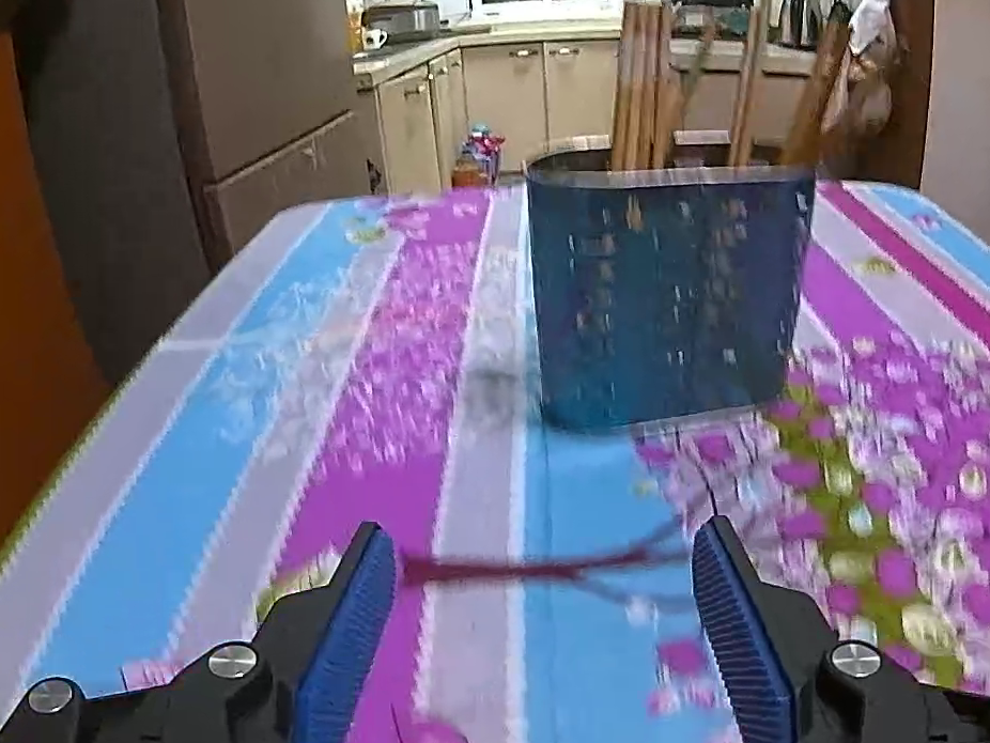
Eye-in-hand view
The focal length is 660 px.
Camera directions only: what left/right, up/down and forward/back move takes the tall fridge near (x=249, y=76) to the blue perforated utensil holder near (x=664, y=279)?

493 millimetres right, 384 millimetres down, 544 millimetres back

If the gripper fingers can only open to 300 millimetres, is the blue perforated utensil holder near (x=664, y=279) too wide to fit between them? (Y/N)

N

